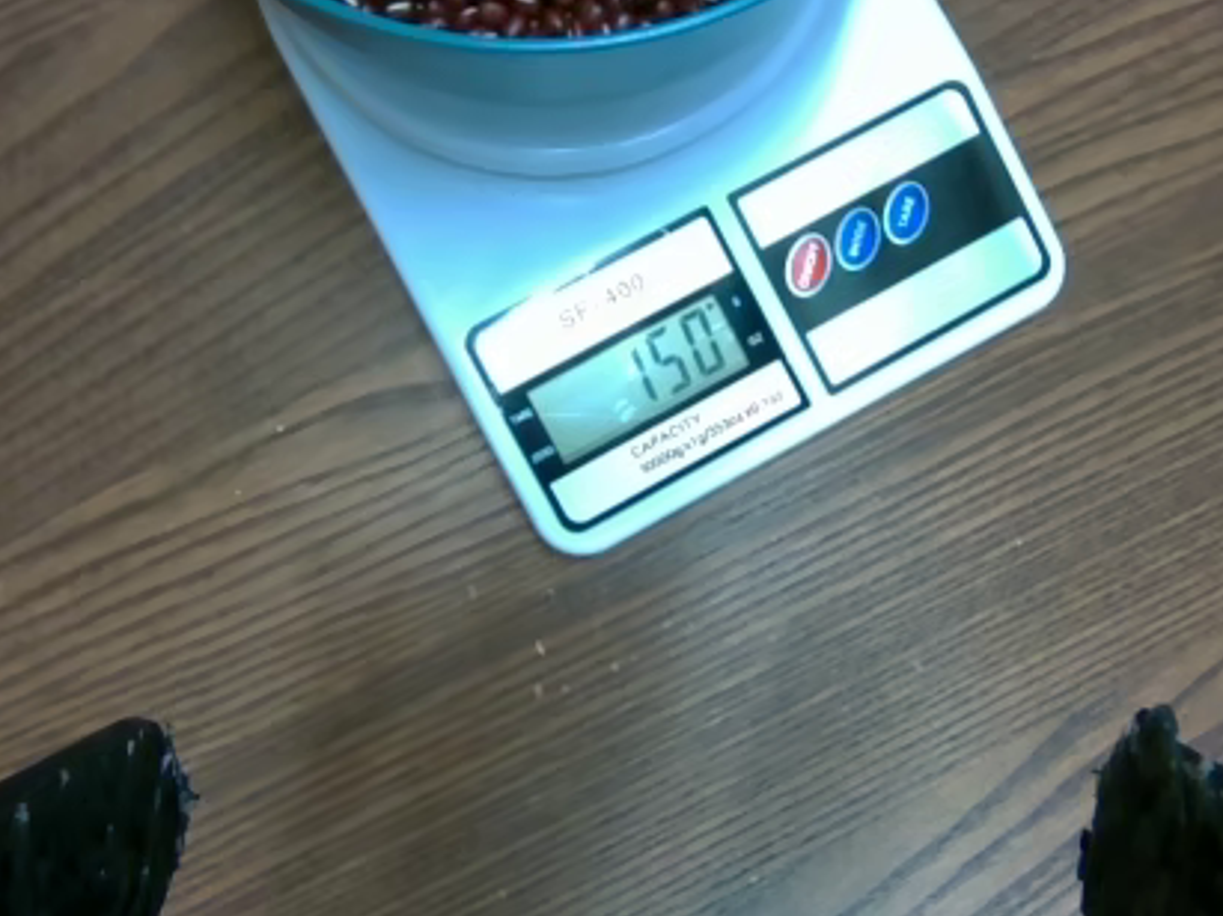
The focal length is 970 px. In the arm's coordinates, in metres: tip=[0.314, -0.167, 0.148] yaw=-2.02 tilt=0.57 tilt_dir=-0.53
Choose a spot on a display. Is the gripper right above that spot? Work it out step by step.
Display: pixel (673, 358)
Spot straight below the gripper: (619, 637)
Gap right in the image: about 0.013 m
Gap up in the image: about 0.068 m
Image right, in the arm's axes = (cos(yaw), sin(yaw)) = (cos(-2.02), sin(-2.02)) = (-0.434, -0.901)
Image up, in the arm's axes = (-sin(yaw), cos(yaw)) = (0.901, -0.434)
Move = gap right * image right + gap up * image up = 0.013 * (-0.434, -0.901) + 0.068 * (0.901, -0.434) = (0.056, -0.041) m
New position = tip + move = (0.314, -0.167) + (0.056, -0.041) = (0.370, -0.208) m
Length of the move = sqrt(0.056^2 + (-0.041)^2) = 0.069 m
Lined up (within 0.02 m)? 0.069 >= 0.02, so no
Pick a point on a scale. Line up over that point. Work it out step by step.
Scale: pixel (700, 272)
Spot straight below the gripper: (619, 637)
Gap right in the image: about 0.018 m
Gap up in the image: about 0.090 m
Image right, in the arm's axes = (cos(yaw), sin(yaw)) = (cos(-2.02), sin(-2.02)) = (-0.434, -0.901)
Image up, in the arm's axes = (-sin(yaw), cos(yaw)) = (0.901, -0.434)
Move = gap right * image right + gap up * image up = 0.018 * (-0.434, -0.901) + 0.090 * (0.901, -0.434) = (0.073, -0.055) m
New position = tip + move = (0.314, -0.167) + (0.073, -0.055) = (0.387, -0.222) m
Length of the move = sqrt(0.073^2 + (-0.055)^2) = 0.091 m
Lined up already (within 0.02 m)? 0.091 >= 0.02, so no
